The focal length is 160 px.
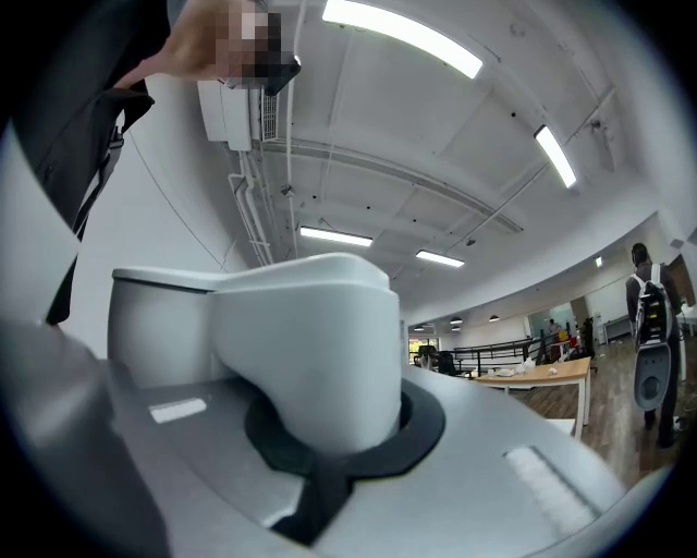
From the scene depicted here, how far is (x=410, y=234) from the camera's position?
3461mm

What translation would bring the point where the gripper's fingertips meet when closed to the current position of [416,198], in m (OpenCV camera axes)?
(1.096, -1.366, 2.435)

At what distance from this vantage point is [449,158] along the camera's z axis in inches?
66.88

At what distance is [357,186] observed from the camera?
7.996 ft

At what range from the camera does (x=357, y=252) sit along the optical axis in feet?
14.36

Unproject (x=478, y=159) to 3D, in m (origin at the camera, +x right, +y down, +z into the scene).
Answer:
(1.691, -1.563, 1.600)

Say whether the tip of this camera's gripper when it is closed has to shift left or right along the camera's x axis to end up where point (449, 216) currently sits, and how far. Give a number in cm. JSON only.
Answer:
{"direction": "right", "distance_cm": 187.1}

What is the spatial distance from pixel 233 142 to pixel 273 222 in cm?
169.2

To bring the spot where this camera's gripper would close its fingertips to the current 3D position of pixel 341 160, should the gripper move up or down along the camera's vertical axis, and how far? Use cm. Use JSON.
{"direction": "up", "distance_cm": 154.2}

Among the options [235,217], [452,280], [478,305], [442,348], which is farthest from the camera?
[442,348]

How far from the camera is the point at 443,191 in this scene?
2160mm

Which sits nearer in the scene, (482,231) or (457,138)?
(457,138)

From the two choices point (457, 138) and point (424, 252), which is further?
point (424, 252)

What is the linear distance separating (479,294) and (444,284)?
1265 mm

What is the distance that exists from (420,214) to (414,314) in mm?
4279

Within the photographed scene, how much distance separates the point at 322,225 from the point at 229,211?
1798mm

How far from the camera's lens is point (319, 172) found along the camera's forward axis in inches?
86.26

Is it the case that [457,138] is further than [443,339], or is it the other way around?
[443,339]

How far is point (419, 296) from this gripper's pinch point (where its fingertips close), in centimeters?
631.1

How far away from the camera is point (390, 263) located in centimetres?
483.0

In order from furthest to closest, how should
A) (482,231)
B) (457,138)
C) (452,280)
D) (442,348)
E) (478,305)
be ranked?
1. (442,348)
2. (452,280)
3. (478,305)
4. (482,231)
5. (457,138)

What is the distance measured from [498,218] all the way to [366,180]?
2586 millimetres

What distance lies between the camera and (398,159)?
1841mm

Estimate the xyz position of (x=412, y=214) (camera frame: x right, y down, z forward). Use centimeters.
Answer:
(113.1, -117.4, 290.5)

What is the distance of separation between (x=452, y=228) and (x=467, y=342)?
17.793 ft

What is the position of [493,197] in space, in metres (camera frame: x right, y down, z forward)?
(2.350, -1.302, 2.075)

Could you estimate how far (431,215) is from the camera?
9.358 feet
